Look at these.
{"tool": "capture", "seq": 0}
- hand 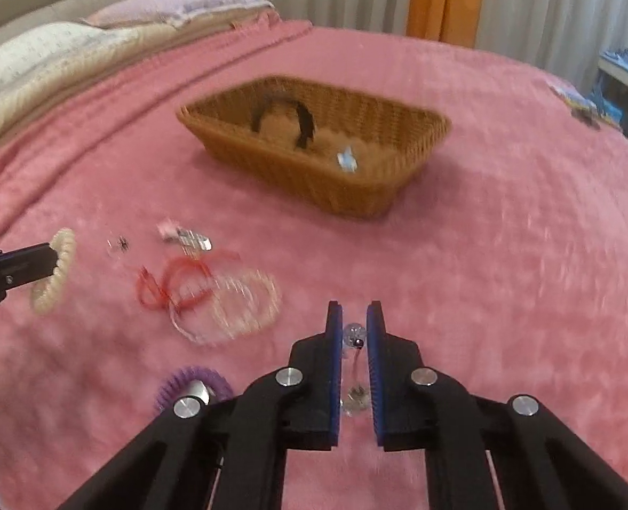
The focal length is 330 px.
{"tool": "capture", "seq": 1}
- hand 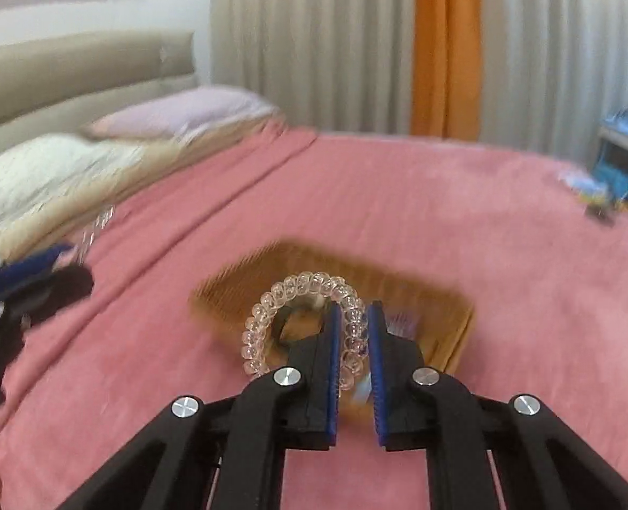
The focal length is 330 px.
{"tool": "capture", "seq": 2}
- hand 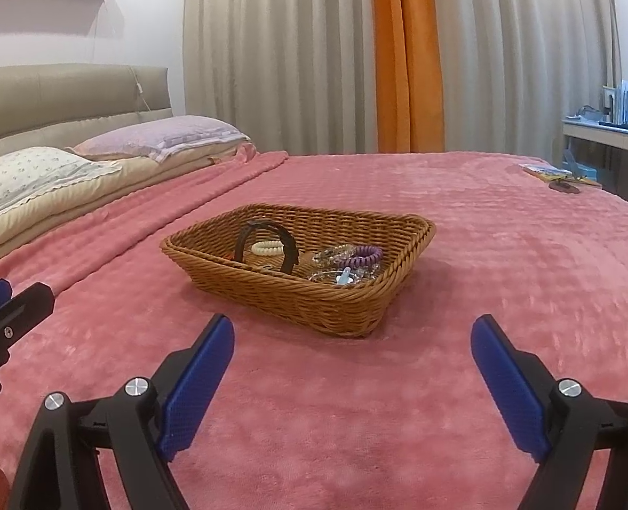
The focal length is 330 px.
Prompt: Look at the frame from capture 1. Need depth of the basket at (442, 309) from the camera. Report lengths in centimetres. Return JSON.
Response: {"value_cm": 34.5}

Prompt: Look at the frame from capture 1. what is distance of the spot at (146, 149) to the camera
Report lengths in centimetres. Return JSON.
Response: {"value_cm": 77.9}

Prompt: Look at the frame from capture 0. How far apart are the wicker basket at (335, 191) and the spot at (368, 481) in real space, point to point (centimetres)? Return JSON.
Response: {"value_cm": 21.6}

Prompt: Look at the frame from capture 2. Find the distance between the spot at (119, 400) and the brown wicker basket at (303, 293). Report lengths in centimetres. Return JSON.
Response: {"value_cm": 18.5}

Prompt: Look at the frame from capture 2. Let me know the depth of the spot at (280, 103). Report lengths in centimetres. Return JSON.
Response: {"value_cm": 200.8}

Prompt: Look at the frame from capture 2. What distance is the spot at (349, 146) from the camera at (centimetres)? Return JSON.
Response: {"value_cm": 199.2}

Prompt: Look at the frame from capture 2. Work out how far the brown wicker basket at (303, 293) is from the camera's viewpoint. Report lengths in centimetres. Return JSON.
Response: {"value_cm": 25.0}

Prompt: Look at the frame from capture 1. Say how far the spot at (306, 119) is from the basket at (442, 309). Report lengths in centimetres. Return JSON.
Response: {"value_cm": 191.6}

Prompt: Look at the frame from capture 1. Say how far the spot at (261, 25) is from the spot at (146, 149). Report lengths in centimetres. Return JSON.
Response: {"value_cm": 158.0}

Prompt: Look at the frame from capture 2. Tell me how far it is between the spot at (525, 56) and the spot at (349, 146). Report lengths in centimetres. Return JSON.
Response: {"value_cm": 135.0}

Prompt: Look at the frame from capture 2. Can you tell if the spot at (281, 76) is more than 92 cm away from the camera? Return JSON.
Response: {"value": true}

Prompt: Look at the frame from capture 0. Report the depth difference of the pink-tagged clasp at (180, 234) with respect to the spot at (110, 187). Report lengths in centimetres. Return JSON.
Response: {"value_cm": -6.1}

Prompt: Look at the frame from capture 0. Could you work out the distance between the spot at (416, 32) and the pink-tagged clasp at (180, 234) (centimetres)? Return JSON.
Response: {"value_cm": 196.9}

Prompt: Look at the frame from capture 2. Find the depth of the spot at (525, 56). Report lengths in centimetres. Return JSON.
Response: {"value_cm": 149.7}

